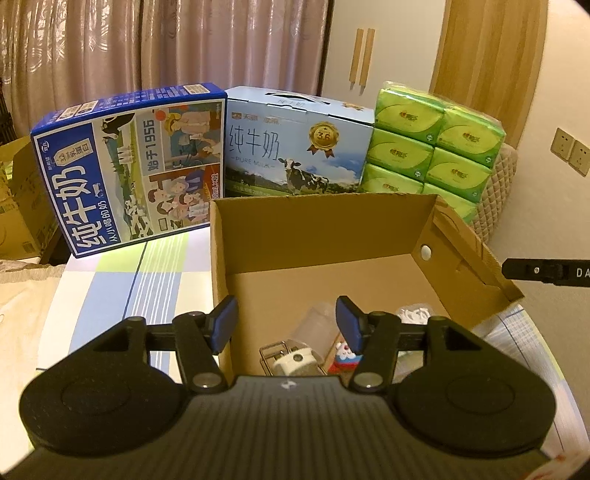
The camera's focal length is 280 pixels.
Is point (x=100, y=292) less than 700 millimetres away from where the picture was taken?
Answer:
Yes.
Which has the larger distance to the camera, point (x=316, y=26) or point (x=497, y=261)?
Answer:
Point (x=316, y=26).
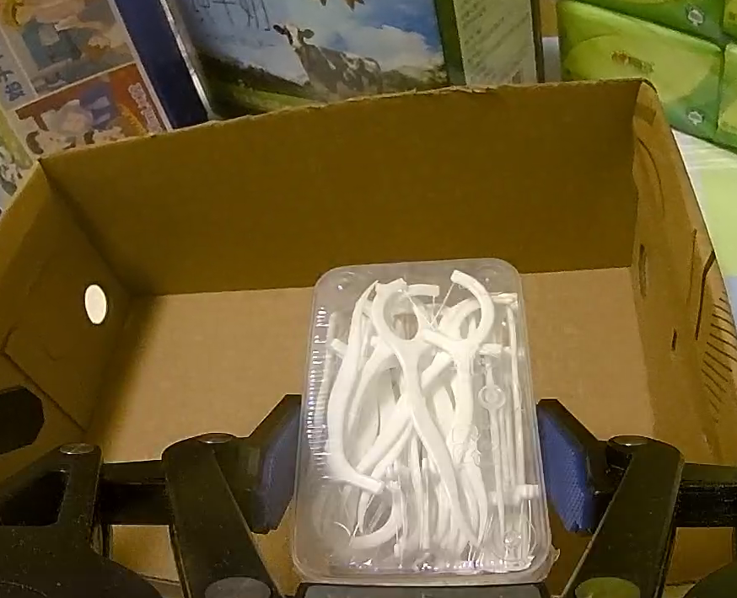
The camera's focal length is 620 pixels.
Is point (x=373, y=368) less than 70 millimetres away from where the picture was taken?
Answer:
No.
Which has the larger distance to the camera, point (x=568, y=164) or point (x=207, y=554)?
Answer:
Point (x=568, y=164).
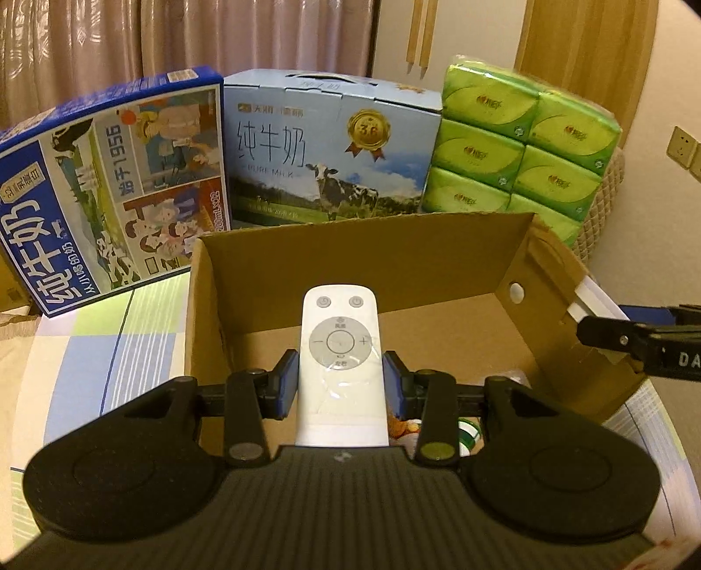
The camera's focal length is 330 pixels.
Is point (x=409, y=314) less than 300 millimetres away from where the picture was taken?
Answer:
No.
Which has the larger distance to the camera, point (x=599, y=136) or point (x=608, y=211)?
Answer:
Point (x=608, y=211).
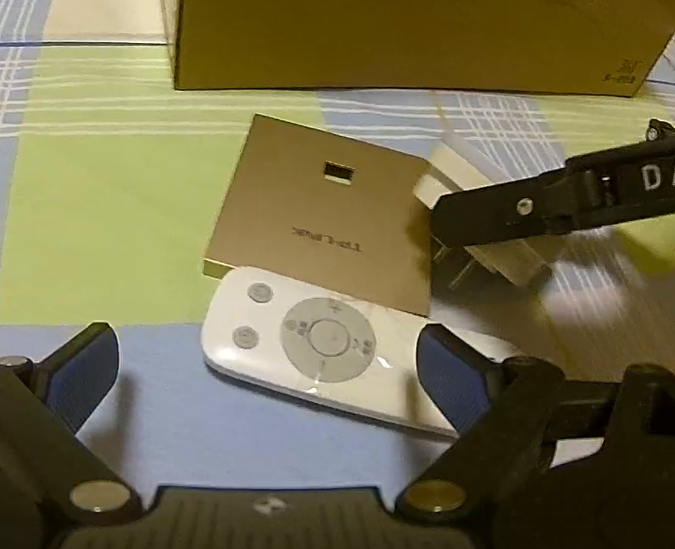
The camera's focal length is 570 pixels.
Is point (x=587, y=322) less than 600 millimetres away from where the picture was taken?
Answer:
Yes.
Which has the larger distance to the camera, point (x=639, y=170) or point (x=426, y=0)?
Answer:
Point (x=426, y=0).
